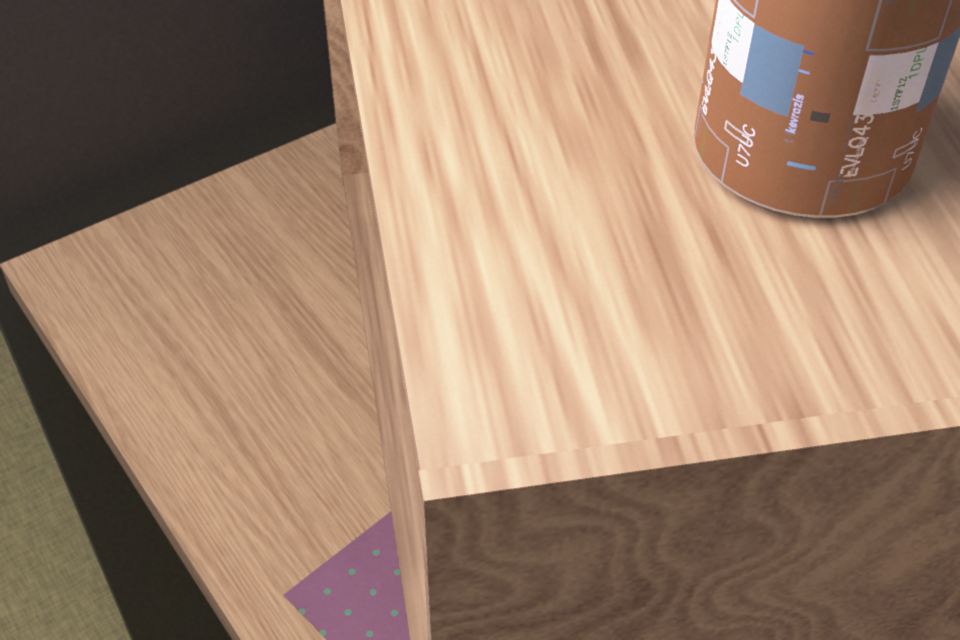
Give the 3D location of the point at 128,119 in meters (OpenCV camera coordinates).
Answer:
(-0.240, -0.137, 0.828)

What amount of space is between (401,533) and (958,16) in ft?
1.30

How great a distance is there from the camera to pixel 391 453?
67.6 cm

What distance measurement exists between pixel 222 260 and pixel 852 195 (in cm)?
50.2

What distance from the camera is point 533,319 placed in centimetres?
36.3

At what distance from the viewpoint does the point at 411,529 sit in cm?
64.2

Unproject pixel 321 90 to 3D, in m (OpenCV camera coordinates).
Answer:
(-0.120, -0.173, 0.916)

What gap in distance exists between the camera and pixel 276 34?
85.9 cm

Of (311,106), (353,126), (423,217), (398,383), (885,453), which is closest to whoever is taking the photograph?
(885,453)

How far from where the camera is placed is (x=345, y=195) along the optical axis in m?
0.83

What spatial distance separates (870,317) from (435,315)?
0.13 m

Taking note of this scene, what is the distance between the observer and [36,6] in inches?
29.05

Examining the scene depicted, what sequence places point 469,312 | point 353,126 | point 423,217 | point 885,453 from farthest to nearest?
1. point 353,126
2. point 423,217
3. point 469,312
4. point 885,453

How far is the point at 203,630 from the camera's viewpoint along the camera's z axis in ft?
4.18

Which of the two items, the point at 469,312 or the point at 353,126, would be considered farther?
the point at 353,126

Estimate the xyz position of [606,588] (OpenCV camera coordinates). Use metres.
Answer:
(0.038, 0.081, 0.368)

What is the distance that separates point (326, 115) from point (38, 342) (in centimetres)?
27.4

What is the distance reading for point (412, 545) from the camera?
0.64 m

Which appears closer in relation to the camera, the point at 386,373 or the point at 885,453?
the point at 885,453

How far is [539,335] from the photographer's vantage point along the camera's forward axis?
35.9 cm

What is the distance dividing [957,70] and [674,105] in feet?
0.36

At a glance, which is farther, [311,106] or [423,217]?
[311,106]

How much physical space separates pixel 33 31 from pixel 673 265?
522mm
